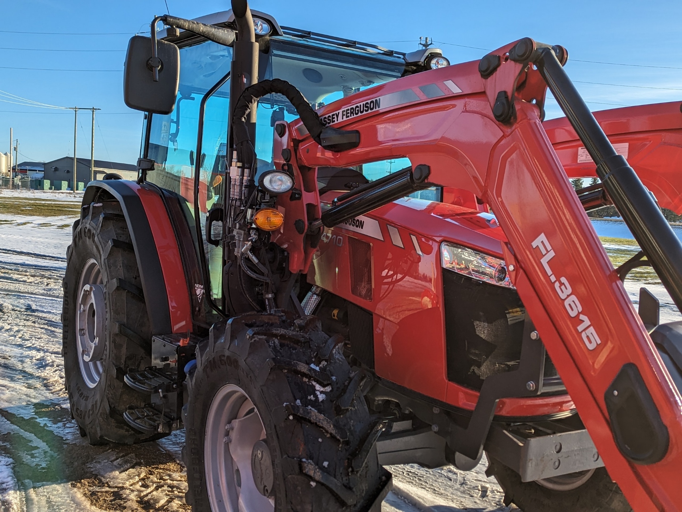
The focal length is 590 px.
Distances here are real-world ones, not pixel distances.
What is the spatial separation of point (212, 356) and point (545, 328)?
1252 mm

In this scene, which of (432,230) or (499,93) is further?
(432,230)

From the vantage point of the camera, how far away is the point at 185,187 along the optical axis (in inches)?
134

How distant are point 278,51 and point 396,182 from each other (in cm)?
118

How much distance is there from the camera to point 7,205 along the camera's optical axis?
25.2m

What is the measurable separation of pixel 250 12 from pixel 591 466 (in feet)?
7.72

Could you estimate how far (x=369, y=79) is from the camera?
3299 mm

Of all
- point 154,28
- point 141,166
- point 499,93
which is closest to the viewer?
point 499,93

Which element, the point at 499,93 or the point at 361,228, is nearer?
the point at 499,93

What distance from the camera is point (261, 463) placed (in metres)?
2.03

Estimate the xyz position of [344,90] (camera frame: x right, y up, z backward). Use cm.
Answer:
(2, 89, -316)

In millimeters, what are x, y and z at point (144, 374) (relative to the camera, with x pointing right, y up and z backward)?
(-1046, -630, -3145)

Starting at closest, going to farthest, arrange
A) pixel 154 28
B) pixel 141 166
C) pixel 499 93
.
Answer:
pixel 499 93
pixel 154 28
pixel 141 166

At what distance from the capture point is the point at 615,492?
8.21 ft

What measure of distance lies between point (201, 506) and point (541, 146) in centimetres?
183

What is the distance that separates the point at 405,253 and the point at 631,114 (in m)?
1.03

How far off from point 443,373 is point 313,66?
1.72 metres

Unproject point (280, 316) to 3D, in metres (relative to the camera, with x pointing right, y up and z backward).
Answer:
(-0.23, -0.23, -2.21)

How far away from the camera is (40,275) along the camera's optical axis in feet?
27.5

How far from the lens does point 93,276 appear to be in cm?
377

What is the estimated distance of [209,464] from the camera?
2.31 m

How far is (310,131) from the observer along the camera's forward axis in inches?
94.7

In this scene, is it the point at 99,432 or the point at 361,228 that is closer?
the point at 361,228
